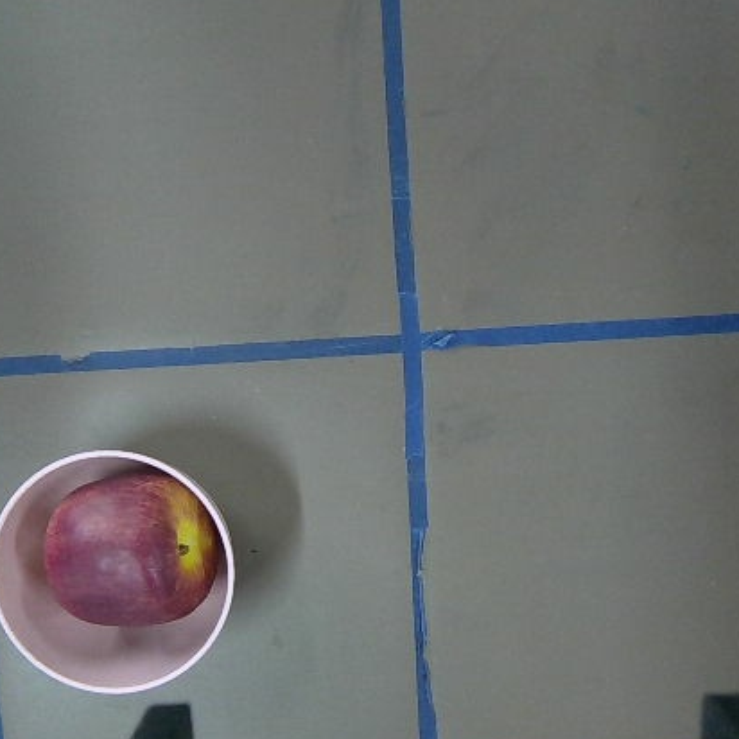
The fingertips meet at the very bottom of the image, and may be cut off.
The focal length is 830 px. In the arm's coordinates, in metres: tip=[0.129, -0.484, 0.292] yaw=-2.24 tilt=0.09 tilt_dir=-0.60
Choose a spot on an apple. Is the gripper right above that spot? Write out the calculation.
Apple: at (131, 537)
Going straight down, the gripper lands at: (412, 519)
Error right in the image ~ -0.131 m
Error up in the image ~ 0.004 m
Image right, in the arm's axes = (cos(yaw), sin(yaw)) = (cos(-2.24), sin(-2.24)) = (-0.620, -0.784)
Image up, in the arm's axes = (-sin(yaw), cos(yaw)) = (0.784, -0.620)
Move = error right * image right + error up * image up = -0.131 * (-0.620, -0.784) + 0.004 * (0.784, -0.620) = (0.084, 0.100) m
New position = tip + move = (0.129, -0.484) + (0.084, 0.100) = (0.213, -0.384) m
Length of the move = sqrt(0.084**2 + 0.100**2) = 0.131 m
Lined up (within 0.02 m)? 0.131 >= 0.02, so no
